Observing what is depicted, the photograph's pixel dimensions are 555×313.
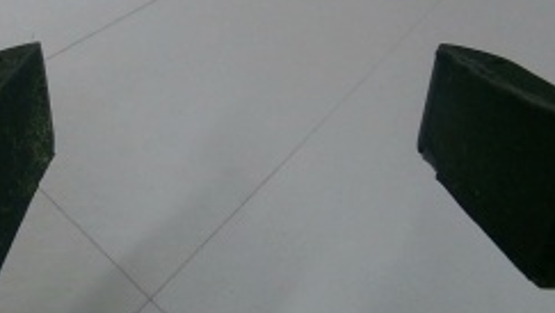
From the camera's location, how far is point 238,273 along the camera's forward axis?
5.94 inches

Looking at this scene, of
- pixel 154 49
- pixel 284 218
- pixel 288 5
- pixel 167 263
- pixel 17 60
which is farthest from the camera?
pixel 288 5

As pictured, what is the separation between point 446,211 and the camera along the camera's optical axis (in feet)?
0.621

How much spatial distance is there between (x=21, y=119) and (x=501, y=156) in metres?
0.085

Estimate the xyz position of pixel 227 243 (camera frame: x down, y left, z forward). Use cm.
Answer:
(2.7, 1.6, 15.5)

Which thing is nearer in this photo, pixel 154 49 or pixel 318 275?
pixel 318 275

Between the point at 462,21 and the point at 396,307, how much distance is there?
0.556 feet

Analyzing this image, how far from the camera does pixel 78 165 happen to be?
0.503 ft

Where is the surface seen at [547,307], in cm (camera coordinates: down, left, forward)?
(4.8, -8.6, 17.8)

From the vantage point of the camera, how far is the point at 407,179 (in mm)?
192

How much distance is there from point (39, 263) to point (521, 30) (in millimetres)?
261

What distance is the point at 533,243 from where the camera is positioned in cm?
8.6

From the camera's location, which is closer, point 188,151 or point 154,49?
point 188,151

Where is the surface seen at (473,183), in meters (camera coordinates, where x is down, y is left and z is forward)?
(0.005, -0.036, 0.098)

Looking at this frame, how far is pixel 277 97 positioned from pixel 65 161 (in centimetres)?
8.5

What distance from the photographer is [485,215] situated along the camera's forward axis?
0.096 meters

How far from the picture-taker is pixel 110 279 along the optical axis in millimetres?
137

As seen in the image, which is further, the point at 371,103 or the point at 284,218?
the point at 371,103

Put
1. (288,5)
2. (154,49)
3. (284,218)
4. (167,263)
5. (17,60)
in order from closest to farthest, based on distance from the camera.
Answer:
(17,60), (167,263), (284,218), (154,49), (288,5)

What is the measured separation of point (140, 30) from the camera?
0.197 m

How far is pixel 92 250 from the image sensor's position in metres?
0.140

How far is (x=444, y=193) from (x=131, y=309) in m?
0.121

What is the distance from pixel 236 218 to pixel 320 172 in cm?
3.8
